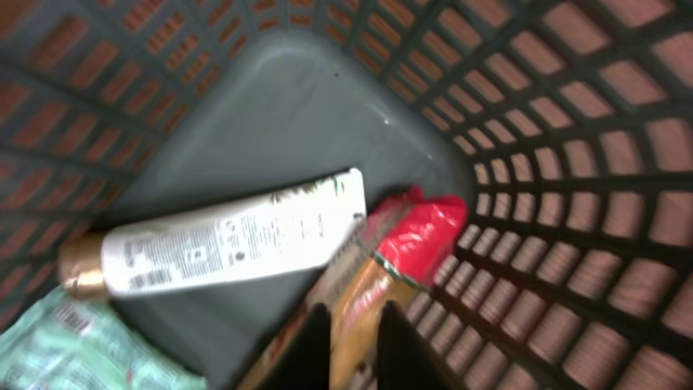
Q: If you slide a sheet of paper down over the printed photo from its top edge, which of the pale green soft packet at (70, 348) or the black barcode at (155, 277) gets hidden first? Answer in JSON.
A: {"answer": "the black barcode"}
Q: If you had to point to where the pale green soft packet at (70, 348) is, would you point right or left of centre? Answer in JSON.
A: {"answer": "left"}
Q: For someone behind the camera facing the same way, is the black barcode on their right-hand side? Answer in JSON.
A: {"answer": "no"}
